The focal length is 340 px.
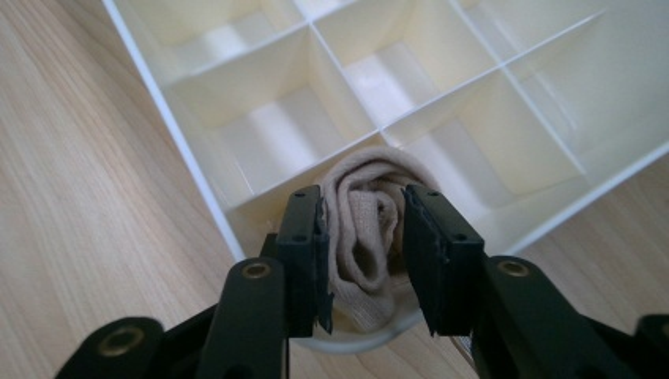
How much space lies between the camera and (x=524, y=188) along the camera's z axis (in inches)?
6.84

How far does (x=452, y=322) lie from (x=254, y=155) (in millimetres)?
135

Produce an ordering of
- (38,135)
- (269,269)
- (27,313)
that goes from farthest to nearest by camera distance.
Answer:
1. (38,135)
2. (27,313)
3. (269,269)

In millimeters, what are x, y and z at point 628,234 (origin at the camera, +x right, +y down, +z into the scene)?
(159, 24, 183)

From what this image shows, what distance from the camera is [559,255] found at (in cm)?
17.8

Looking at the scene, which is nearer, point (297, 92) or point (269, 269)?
point (269, 269)

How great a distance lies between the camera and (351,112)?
0.160 meters

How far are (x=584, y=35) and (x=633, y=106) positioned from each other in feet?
0.136

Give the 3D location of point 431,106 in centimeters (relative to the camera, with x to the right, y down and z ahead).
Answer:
(4.4, -3.7, 15.5)

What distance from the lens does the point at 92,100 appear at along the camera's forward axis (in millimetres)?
183

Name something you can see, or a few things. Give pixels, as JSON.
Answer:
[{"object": "rolled beige sock", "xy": [366, 229]}]

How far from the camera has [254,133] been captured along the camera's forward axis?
0.183 metres

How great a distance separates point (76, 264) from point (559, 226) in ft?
0.800

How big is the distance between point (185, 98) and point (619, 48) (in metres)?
0.201

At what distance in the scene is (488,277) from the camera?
0.064 metres

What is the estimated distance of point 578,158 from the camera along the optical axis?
188 millimetres

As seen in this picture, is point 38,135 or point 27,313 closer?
point 27,313

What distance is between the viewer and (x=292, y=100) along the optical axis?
0.190 meters
